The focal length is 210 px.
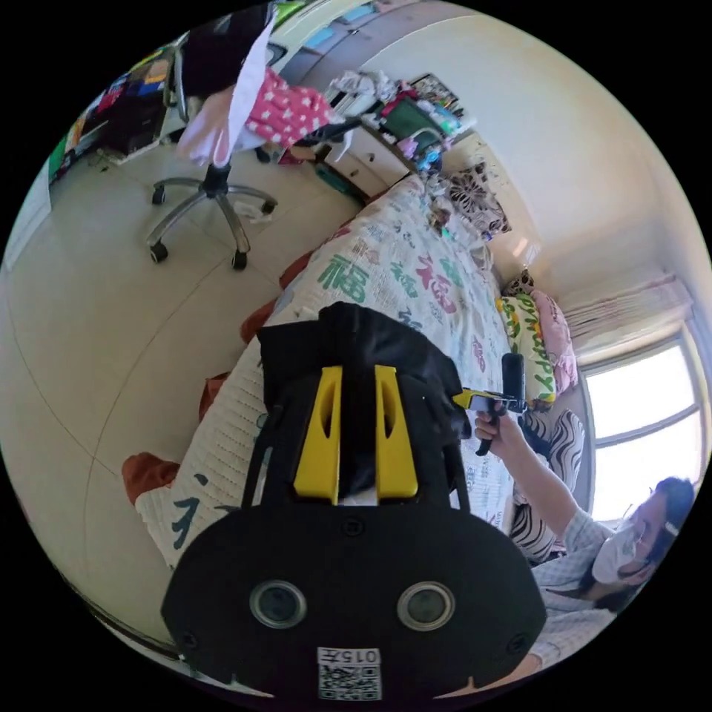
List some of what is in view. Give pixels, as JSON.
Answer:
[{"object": "window", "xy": [645, 414]}, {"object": "office chair", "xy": [211, 186]}, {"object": "t-shirt", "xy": [356, 348]}, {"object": "pink star-patterned garment", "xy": [285, 111]}, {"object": "bed", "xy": [401, 274]}]

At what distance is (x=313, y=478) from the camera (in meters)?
0.064

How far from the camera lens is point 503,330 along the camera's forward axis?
49.78 inches

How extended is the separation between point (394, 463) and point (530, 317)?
192.6 cm

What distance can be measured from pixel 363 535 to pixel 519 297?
2121 mm

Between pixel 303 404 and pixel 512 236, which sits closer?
pixel 303 404

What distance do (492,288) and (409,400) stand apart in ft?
5.611

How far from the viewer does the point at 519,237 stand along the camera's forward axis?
4.596 feet

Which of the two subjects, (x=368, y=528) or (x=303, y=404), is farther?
(x=303, y=404)

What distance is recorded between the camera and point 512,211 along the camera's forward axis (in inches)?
48.94

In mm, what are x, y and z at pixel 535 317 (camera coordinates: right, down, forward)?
(1457, -386, 1331)

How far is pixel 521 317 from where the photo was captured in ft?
4.369

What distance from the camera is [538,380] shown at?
1.128 metres

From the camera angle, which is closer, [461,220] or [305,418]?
[305,418]

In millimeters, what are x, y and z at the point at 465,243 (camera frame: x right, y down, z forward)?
(730, -833, 1188)

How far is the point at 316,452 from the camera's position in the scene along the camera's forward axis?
0.073m

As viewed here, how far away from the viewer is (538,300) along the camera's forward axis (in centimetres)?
140.0

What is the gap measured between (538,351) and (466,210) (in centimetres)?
124.8
